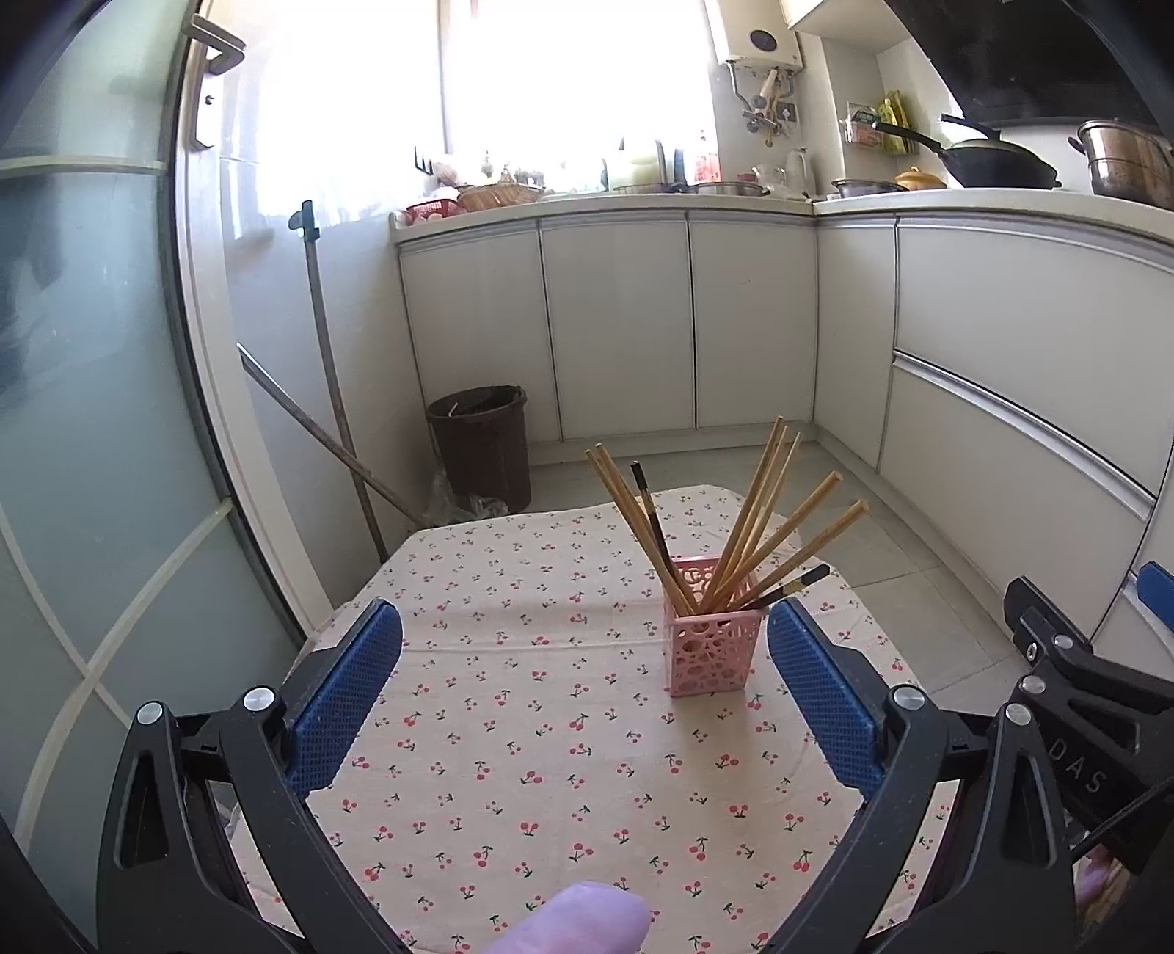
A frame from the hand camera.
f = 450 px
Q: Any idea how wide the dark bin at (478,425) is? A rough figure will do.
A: Around 22 cm across.
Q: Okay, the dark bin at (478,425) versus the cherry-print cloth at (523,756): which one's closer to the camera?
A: It looks like the cherry-print cloth is nearer.
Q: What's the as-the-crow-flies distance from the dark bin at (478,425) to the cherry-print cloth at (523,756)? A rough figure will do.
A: Just about 80 cm.
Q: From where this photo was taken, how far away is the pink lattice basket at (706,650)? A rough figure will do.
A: It's about 33 cm away.
